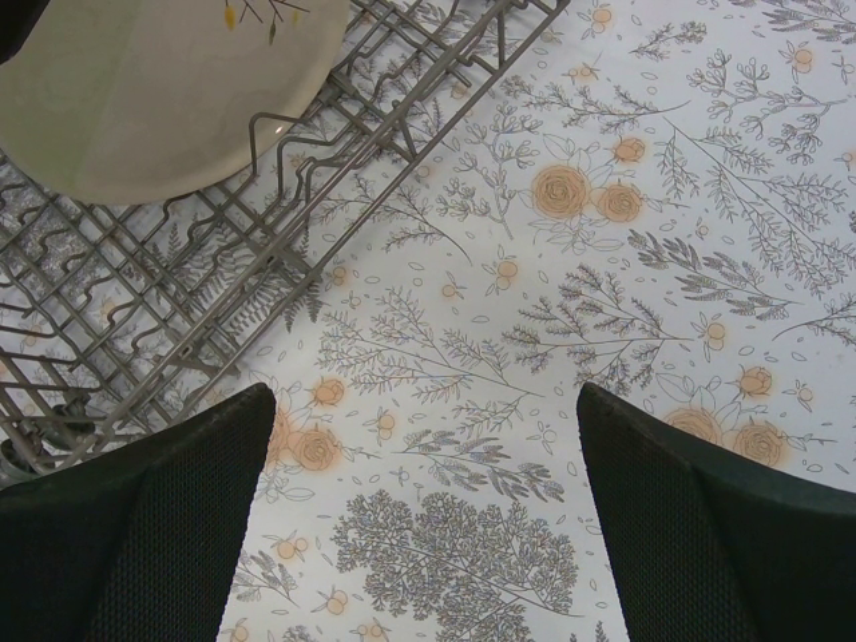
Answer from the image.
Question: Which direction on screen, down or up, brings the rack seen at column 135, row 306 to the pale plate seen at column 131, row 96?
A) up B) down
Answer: A)

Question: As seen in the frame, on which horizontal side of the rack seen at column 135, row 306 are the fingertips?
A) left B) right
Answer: B)

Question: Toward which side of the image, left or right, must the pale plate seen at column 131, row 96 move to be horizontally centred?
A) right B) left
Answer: A)

